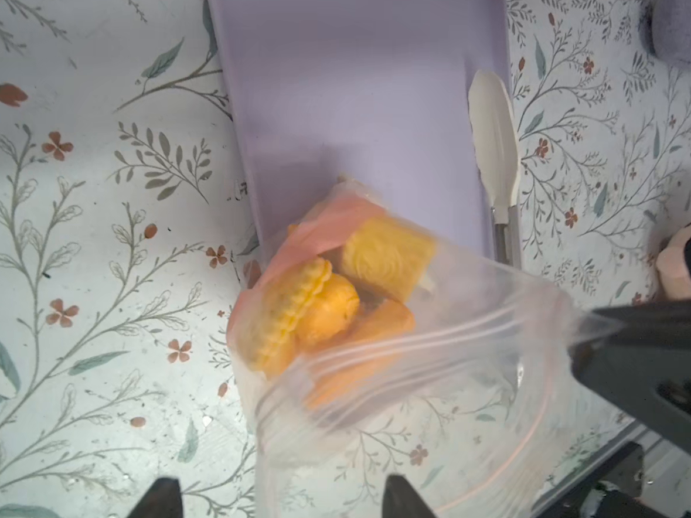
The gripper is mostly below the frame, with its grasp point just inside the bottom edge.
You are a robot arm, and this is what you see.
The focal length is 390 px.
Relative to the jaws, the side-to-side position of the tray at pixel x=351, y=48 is 0.037 m right.
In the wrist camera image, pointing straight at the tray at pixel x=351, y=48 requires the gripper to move up.
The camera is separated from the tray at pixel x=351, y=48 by 0.238 m.
